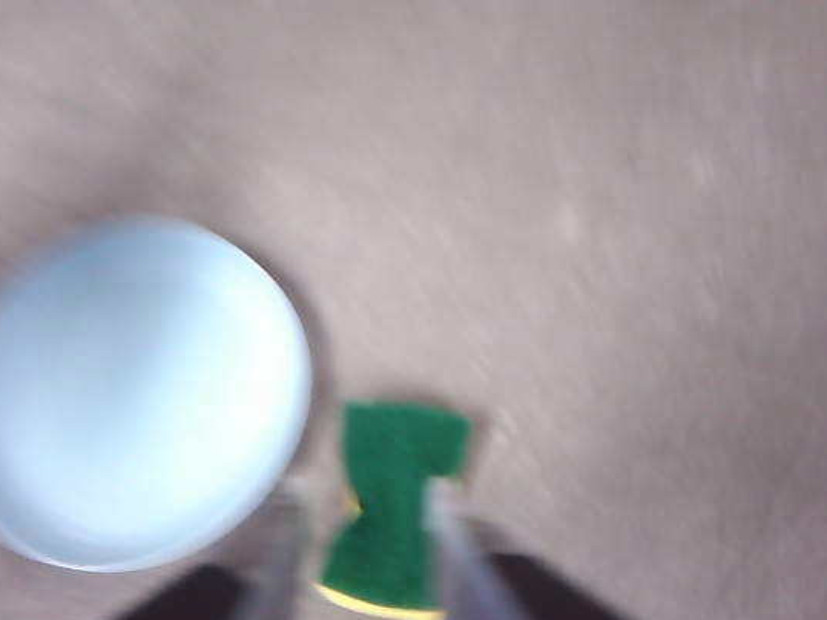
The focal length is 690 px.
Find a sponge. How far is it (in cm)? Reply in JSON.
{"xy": [399, 445], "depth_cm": 34.2}
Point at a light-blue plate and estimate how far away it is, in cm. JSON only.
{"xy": [128, 398], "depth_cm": 39.6}
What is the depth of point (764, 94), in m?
0.44
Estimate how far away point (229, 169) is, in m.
0.45
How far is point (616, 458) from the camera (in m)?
0.36
